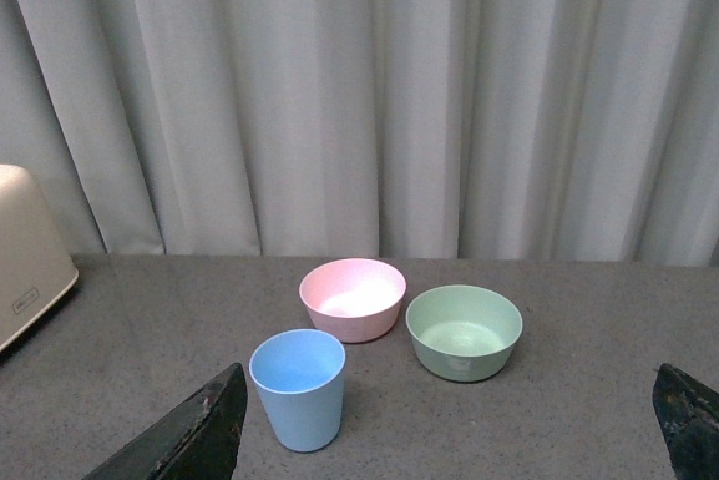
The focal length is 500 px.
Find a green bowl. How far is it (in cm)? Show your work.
Position in the image: (464, 327)
Edge pixels: (410, 332), (520, 332)
Size in the image = 520 - 410 = 110 px
Physical size ≈ 11.3 cm
Depth = focal length * physical size / size in the image = 500 * 11.3 / 110 = 51.4 cm
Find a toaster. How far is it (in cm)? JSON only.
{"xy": [38, 268], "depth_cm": 56.3}
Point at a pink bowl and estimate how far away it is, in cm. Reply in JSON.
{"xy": [353, 296], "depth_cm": 60.9}
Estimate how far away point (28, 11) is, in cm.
52.5
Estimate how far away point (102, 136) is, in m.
0.606
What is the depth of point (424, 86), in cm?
59.1
